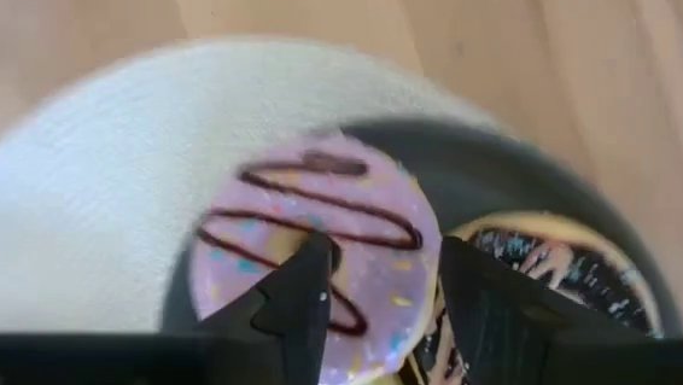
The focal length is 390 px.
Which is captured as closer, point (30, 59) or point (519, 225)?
point (519, 225)

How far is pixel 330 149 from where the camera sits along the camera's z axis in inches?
4.45

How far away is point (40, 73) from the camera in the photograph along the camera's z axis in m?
0.177

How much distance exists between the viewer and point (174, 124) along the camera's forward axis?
16.3 centimetres

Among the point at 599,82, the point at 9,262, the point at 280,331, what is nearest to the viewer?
the point at 280,331

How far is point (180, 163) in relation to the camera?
164 millimetres

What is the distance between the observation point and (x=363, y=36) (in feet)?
0.489

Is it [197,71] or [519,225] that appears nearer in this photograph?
[519,225]

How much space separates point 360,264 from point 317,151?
0.034 m

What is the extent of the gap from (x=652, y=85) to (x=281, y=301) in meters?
0.144

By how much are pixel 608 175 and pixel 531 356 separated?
0.102 m

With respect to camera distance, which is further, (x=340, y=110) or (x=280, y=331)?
(x=340, y=110)

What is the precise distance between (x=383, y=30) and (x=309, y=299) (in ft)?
0.354

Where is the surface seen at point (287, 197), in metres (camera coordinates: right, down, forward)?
(-0.015, 0.001, 0.111)

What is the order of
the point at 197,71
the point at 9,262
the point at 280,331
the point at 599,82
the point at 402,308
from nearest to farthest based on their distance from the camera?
the point at 280,331 → the point at 402,308 → the point at 599,82 → the point at 197,71 → the point at 9,262

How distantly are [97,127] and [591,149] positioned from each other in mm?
197

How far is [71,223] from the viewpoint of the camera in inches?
6.87

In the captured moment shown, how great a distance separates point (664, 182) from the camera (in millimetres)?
133

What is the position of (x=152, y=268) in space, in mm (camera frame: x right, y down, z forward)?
(-81, 33, 168)

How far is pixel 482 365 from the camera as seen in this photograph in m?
0.080

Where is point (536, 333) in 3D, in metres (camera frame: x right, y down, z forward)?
(0.031, 0.022, 0.061)

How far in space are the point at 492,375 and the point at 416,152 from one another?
0.254 ft

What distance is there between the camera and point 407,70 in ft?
0.479
